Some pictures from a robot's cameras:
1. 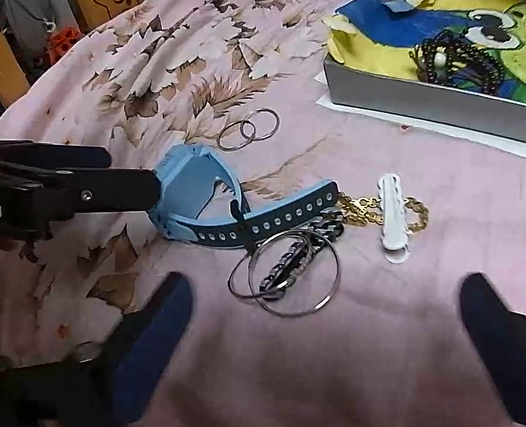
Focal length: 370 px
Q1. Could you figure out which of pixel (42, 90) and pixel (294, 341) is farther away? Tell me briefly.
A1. Pixel (42, 90) is farther.

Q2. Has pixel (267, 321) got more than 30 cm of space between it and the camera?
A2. no

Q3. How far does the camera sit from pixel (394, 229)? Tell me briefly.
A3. Approximately 16.9 cm.

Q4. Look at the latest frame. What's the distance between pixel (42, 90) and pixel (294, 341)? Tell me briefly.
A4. I'd say 40.9 cm.

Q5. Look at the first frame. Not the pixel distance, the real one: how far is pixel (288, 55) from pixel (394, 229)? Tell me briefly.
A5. Best guess: 21.9 cm.

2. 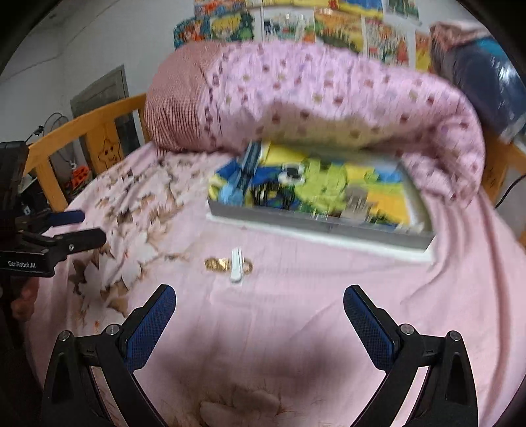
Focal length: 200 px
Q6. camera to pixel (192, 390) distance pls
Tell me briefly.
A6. Roughly 13.0 cm from the viewpoint.

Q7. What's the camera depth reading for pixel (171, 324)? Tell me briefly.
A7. Roughly 18.2 cm from the viewpoint.

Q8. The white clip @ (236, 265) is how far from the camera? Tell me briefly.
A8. Somewhere near 24.1 cm.

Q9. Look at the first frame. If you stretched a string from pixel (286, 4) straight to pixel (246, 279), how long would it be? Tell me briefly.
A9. Around 37.6 cm.

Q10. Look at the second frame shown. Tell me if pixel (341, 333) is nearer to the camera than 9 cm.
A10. no

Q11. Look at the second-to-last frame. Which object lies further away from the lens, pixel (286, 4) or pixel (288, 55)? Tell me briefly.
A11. Pixel (286, 4) is farther.

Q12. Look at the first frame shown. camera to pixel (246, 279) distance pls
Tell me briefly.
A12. Estimated at 18.0 cm.

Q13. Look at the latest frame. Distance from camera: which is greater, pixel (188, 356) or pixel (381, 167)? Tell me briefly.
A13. Pixel (381, 167) sits farther back.

